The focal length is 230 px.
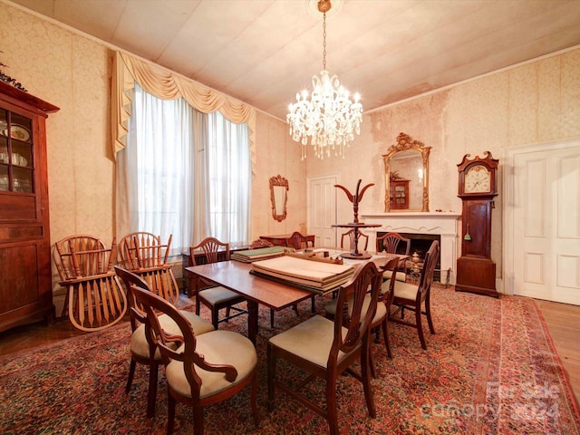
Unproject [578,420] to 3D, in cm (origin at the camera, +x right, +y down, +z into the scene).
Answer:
(161, 113, 131)

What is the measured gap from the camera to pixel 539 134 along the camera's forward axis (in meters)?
3.17

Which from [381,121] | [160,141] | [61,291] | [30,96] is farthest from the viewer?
[381,121]

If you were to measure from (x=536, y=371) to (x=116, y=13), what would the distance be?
16.1 ft

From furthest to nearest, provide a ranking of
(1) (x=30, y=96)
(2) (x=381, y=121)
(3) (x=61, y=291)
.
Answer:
(2) (x=381, y=121) → (3) (x=61, y=291) → (1) (x=30, y=96)

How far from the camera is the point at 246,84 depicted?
12.4 ft

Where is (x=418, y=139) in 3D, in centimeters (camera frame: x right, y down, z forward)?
(226, -138, 413)

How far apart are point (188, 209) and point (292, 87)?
2.60 meters

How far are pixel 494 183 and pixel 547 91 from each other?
52.1 inches

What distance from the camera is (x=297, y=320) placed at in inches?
99.1

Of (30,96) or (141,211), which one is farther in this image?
(141,211)

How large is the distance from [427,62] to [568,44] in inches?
63.1

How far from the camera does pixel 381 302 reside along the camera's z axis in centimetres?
187

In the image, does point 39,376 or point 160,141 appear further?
point 160,141

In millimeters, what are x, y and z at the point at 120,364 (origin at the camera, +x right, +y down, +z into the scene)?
(-1305, 1131, 1803)

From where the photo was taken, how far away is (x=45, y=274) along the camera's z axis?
2.37m

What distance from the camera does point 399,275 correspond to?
2.59m

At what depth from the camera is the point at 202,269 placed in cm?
182

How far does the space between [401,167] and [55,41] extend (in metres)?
4.98

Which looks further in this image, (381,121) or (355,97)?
(381,121)

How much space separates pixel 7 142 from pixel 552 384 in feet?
15.6

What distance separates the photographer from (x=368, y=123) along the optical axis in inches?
185

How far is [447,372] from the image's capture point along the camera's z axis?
170cm
